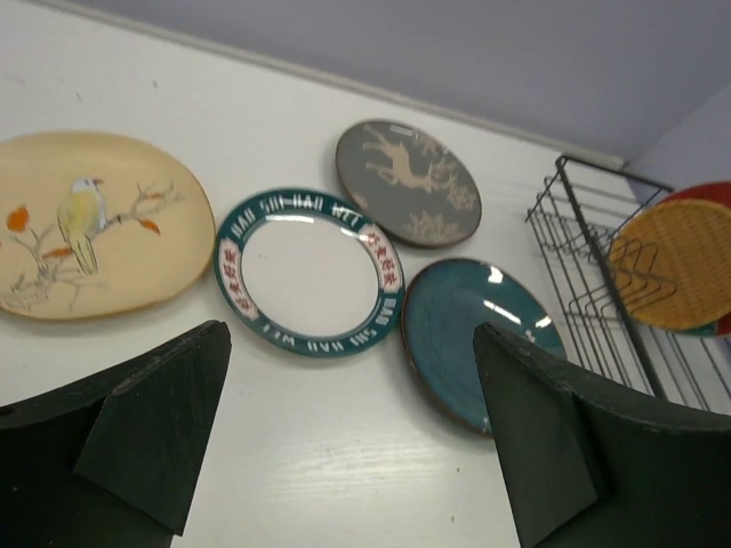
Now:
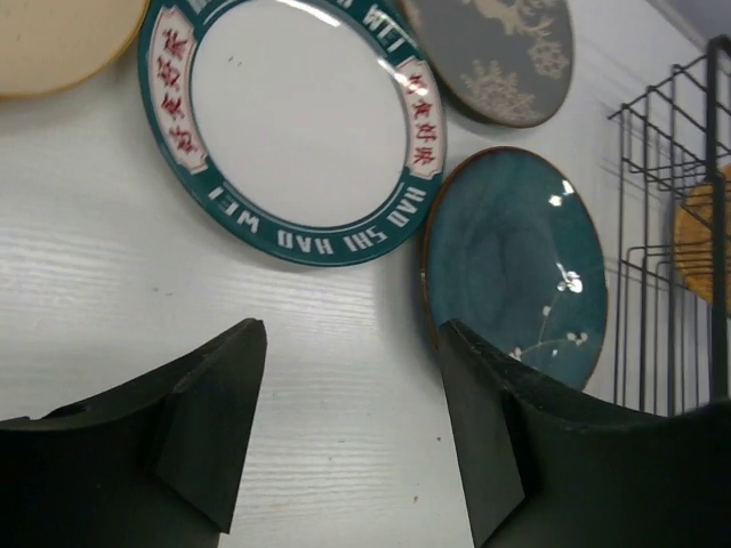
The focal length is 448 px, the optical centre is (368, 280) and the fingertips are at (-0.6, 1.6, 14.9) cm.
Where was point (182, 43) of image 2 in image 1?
[233, 254]
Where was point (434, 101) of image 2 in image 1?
[386, 244]
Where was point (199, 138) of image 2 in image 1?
[251, 301]
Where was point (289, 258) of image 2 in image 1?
[317, 356]
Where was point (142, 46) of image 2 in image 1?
[215, 261]
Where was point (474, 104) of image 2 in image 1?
[416, 239]
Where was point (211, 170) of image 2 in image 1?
[261, 316]
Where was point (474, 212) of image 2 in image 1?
[434, 305]
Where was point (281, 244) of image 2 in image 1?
[310, 349]
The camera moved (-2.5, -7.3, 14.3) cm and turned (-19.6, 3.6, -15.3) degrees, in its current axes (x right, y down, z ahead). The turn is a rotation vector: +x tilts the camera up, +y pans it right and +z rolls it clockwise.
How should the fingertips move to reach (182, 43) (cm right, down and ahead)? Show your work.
Same point in image 1: (233, 254)
Lens distortion: small
Without the rotation = (233, 254) rotated by (19.6, -3.6, 15.3) degrees = (222, 45)
Parallax in x = 222 − 182 = 40 px
Pixels from centre = 222 − 368 = -146 px
Depth = (focal length × move right − pixels from centre × move ahead) ÷ parallax = (448 × (-2.5) − (-146) × 14.3) ÷ 40 = (-1120 − (-2087.8)) ÷ 40 = 967.8 ÷ 40 = 24.2 cm
Right of the camera ≈ -10.2 cm
Down from the camera ≈ -13.0 cm
Offset = (right, down, depth) − fingertips = (-10.2, -13.0, 24.2) − (-0.6, 1.6, 14.9) = (-9.6, -14.6, 9.3) cm
Between the fingers? no
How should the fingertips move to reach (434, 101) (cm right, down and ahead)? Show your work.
Same point in image 1: (386, 244)
Lens distortion: small
Without the rotation = (386, 244) rotated by (19.6, -3.6, 15.3) degrees = (390, 84)
Parallax in x = 390 − 434 = -44 px
Pixels from centre = 390 − 368 = 22 px
Depth = (focal length × move right − pixels from centre × move ahead) ÷ parallax = (448 × (-2.5) − 22 × 14.3) ÷ (-44) = (-1120 − 314.6) ÷ (-44) = -1434.6 ÷ (-44) = 32.6 cm
Right of the camera = (x − centre x) × depth ÷ focal length = (434 − 368) × 32.6 ÷ 448 = 4.8 cm
Down from the camera = (y − centre y) × depth ÷ focal length = (101 − 280) × 32.6 ÷ 448 = -13.0 cm
Offset = (right, down, depth) − fingertips = (4.8, -13.0, 32.6) − (-0.6, 1.6, 14.9) = (5.4, -14.6, 17.7) cm
Between the fingers? no
